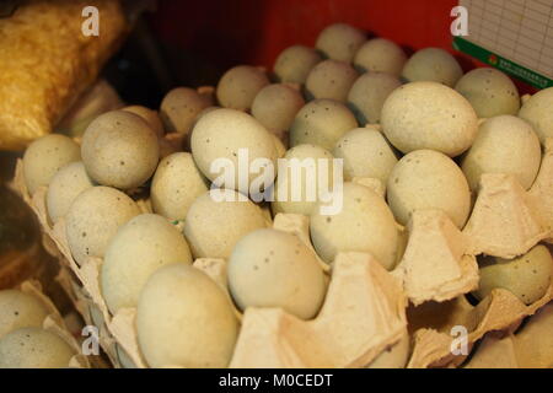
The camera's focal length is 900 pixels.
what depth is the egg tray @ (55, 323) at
50.4 centimeters.

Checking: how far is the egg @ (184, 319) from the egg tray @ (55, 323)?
13.1 centimeters.

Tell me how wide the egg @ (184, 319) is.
4.6 centimeters.

